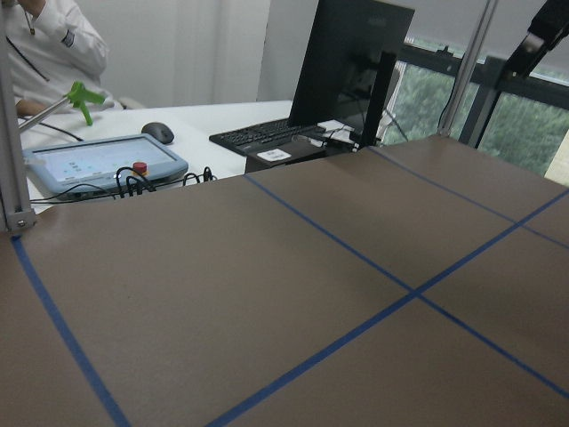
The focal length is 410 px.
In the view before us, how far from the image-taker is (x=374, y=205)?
2.593 ft

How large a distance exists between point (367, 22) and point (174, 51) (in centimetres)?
188.6

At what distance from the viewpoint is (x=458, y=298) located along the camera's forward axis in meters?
0.578

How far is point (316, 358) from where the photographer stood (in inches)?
17.40

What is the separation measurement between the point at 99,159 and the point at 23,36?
767 mm

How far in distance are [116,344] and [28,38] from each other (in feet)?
4.452

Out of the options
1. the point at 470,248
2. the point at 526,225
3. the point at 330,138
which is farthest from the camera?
the point at 330,138

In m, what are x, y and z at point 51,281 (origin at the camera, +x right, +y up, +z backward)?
(-0.266, -0.076, -0.470)

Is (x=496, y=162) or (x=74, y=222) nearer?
(x=74, y=222)

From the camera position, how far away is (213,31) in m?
2.427

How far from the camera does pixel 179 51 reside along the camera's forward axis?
2580mm

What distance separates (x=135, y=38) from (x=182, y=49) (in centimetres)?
28.8

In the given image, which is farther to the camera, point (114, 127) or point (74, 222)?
point (114, 127)

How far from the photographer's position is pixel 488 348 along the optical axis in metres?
0.502

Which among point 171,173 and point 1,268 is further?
point 171,173

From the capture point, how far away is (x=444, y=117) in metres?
1.275

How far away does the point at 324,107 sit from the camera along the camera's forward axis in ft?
3.465

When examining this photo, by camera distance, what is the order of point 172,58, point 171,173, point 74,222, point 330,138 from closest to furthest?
point 74,222
point 171,173
point 330,138
point 172,58

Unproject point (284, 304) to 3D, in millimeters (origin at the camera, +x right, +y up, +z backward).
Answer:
(-1, -110, -506)

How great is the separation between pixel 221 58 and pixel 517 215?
2.057 metres

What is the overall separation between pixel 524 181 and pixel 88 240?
100.9cm

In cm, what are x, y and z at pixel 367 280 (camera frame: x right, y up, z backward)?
(11.6, -9.1, -57.7)

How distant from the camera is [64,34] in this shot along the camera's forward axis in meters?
1.355
